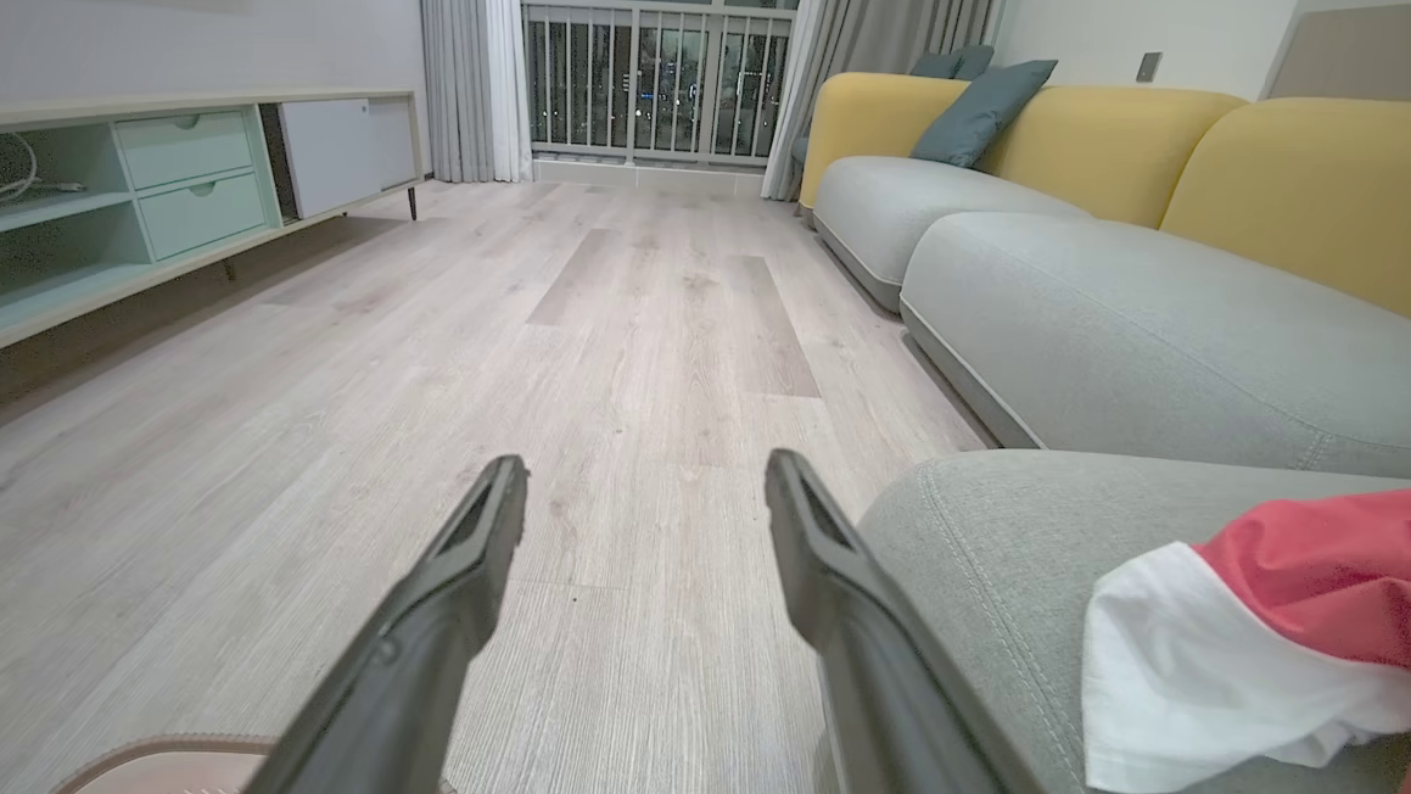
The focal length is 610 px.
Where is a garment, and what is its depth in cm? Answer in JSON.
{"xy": [1263, 636], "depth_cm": 22.8}
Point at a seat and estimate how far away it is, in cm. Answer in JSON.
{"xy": [994, 544], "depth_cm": 37.6}
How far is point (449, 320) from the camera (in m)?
1.65
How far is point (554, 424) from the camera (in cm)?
118.2
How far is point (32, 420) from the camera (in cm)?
109.8
